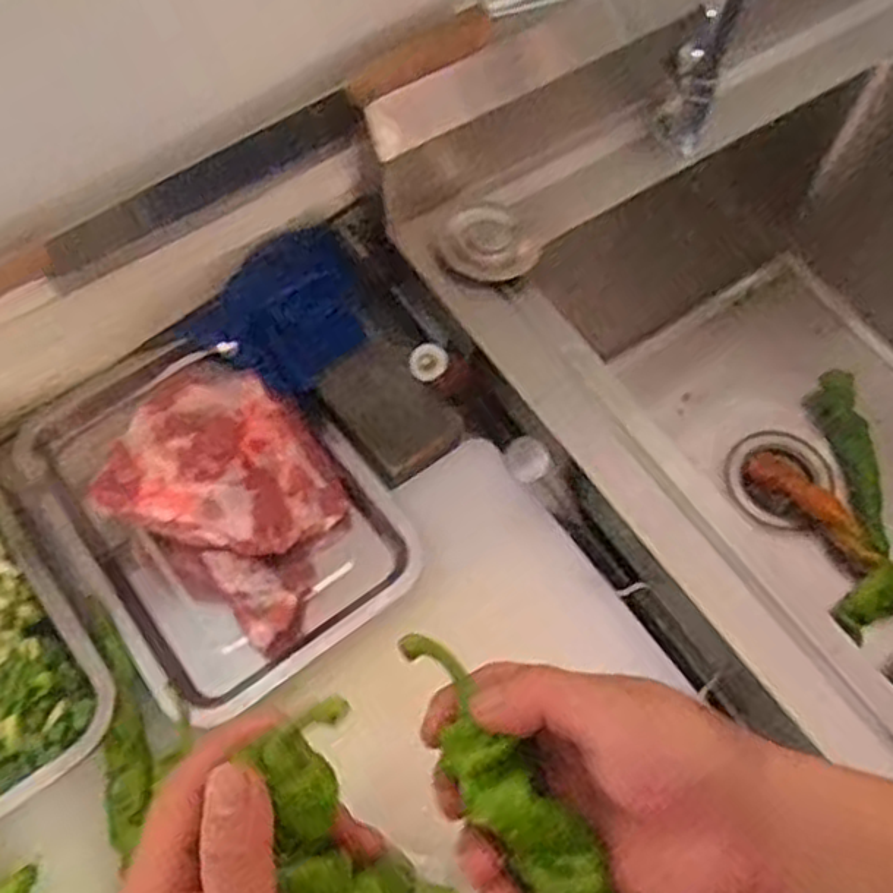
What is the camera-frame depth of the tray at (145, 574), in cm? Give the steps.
Opposite edges: (120, 362), (313, 663)
True size parallel to the image plane ~ 26.6 cm
Size in pixels = sqrt((313 - 120)**2 + (663 - 362)**2) = 358 px
Focal length ~ 940 px
Depth = focal length * true size / size in pixels = 940 * 26.6 / 358 = 69.8 cm
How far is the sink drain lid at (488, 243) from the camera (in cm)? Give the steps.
Opposite edges: (436, 246), (540, 246)
True size parallel to the image plane ~ 8.4 cm
Size in pixels = 540 - 436 = 104 px
Depth = focal length * true size / size in pixels = 940 * 8.4 / 104 = 75.9 cm
